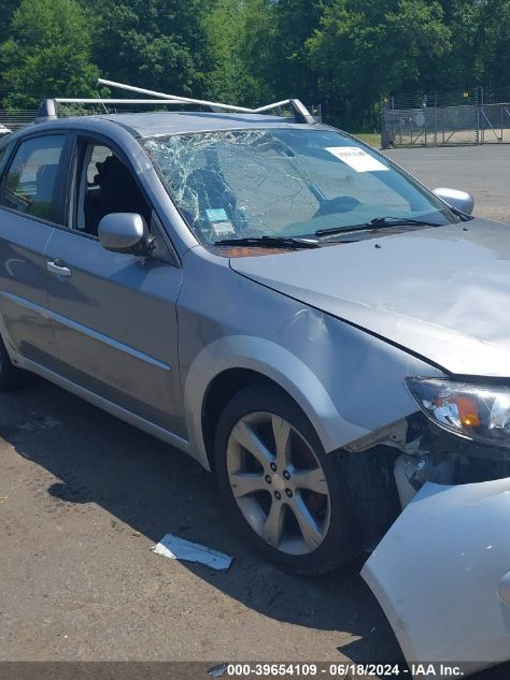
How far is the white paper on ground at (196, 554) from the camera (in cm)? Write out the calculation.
Edge pixels: (157, 542), (229, 568)
Actual span ≈ 32.5 cm
Span in the image = √((229 - 157)² + (568 - 542)²) = 77 px
Focal length ≈ 800 px
Depth = focal length × actual span / span in the image = 800 × 32.5 / 77 = 337.7 cm
